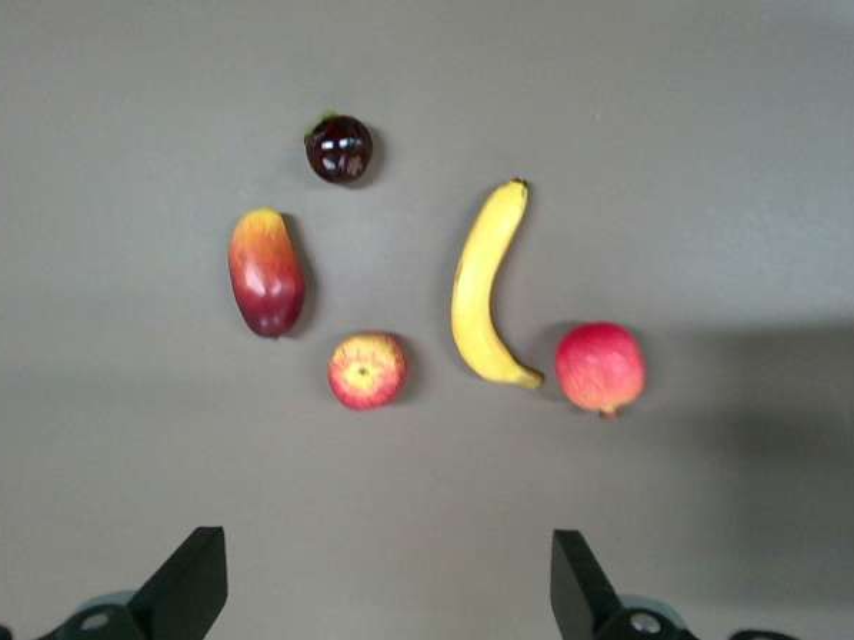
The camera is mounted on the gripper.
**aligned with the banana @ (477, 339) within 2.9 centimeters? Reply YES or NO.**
NO

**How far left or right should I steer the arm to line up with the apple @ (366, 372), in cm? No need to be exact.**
left by 4

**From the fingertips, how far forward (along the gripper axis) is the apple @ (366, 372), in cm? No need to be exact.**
33

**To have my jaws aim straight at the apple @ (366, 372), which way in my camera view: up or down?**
up

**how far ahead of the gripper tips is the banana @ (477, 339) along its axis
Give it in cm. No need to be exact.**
34

